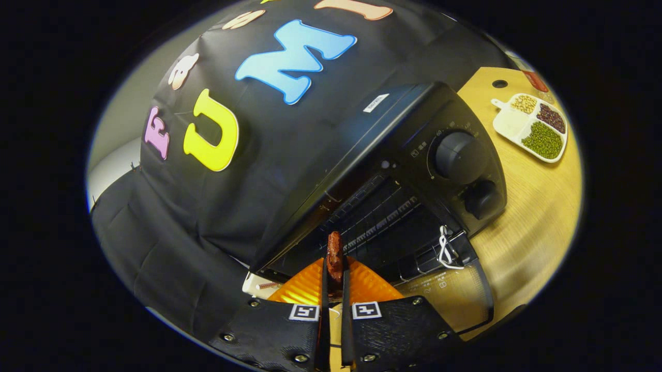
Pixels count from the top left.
Input: From the camera's point of view, how much farther is point x=219, y=280 than the food @ x=334, y=253? Report lengths in m. Roughly is fine. Leave out the unit.
Output: 0.60
Input: What is the Euclidean distance between the food @ x=334, y=253 and the open oven @ x=413, y=170? Report lengths in m. Roughly is fine. Leave out the unit.
Output: 0.09
Input: Depth of the open oven @ x=413, y=170 from the viewer? Report lengths in m. Roughly is fine. Leave out the unit.
Output: 0.10
Input: From the camera, how far is point x=348, y=260? Report lengths in m. Roughly is fine. Leave out the unit.
Output: 0.13
